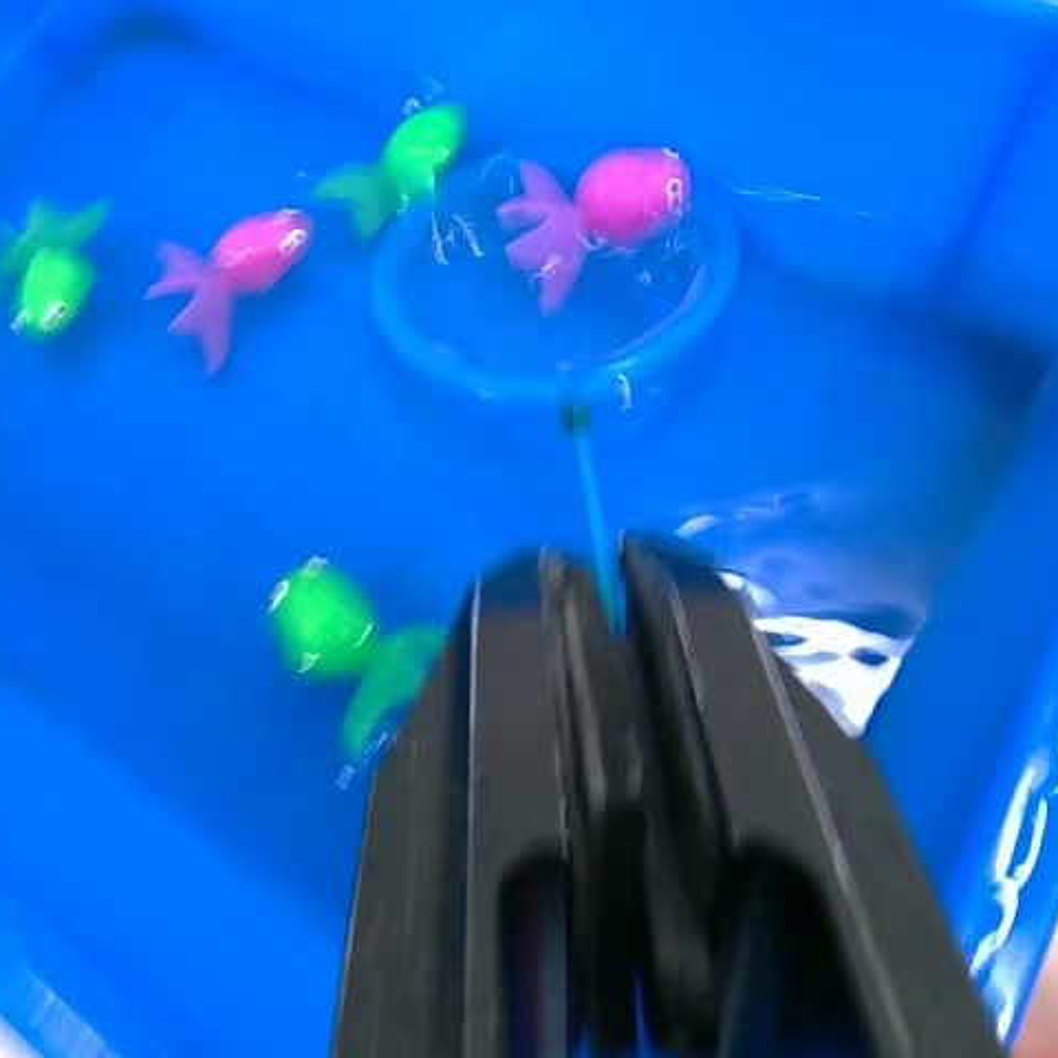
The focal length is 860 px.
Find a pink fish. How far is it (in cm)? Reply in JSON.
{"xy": [609, 199], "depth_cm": 16.9}
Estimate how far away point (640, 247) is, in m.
0.175
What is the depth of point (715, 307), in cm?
16.7
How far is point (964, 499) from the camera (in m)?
0.156
